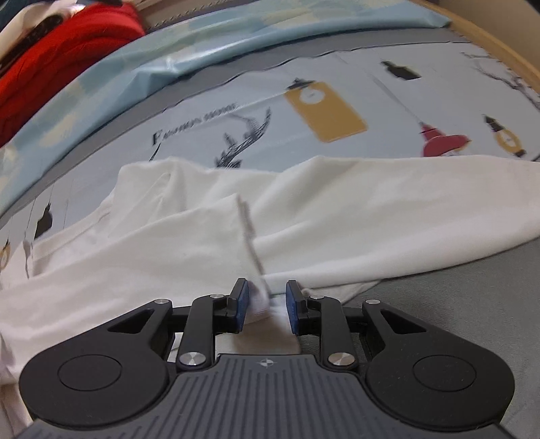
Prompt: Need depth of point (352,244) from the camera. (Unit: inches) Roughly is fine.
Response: 8 in

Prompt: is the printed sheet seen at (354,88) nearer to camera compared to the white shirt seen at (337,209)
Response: No

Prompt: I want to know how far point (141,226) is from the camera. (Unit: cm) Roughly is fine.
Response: 24 cm

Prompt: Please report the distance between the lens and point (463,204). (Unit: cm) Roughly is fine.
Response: 18 cm

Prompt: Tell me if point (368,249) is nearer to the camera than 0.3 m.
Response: Yes

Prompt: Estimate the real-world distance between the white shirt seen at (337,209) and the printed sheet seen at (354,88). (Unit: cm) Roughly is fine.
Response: 19 cm

